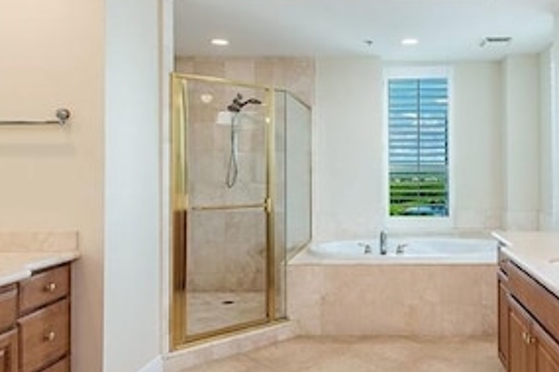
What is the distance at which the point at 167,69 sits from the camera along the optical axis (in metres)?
3.18

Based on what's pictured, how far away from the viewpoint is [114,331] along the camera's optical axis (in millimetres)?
2673

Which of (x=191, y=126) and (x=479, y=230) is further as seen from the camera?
(x=479, y=230)

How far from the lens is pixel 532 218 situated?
4.05 meters

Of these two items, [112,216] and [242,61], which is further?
[242,61]

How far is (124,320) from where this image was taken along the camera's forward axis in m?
2.76

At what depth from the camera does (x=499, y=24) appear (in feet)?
10.5

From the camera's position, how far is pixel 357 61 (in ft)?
14.8

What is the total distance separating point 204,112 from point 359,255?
5.40 ft

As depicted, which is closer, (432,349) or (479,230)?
(432,349)

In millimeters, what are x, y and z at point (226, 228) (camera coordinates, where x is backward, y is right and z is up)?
(-3840, -346, -319)

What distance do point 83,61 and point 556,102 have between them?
2.72 meters

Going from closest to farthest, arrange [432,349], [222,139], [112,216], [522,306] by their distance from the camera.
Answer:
[522,306] < [112,216] < [432,349] < [222,139]

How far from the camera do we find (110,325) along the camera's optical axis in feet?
8.66

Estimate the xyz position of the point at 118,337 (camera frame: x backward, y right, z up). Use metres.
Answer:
(-2.71, -0.77, -0.78)

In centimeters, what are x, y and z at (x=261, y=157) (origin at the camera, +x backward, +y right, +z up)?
(-385, -8, 23)

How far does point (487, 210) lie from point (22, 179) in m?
3.70

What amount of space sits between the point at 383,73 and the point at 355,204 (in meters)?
1.35

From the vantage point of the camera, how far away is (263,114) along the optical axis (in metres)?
3.81

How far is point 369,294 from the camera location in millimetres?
3488

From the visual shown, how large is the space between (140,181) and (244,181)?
1.11m

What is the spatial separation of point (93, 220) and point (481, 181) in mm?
3402

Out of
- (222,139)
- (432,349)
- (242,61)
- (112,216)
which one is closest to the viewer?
(112,216)
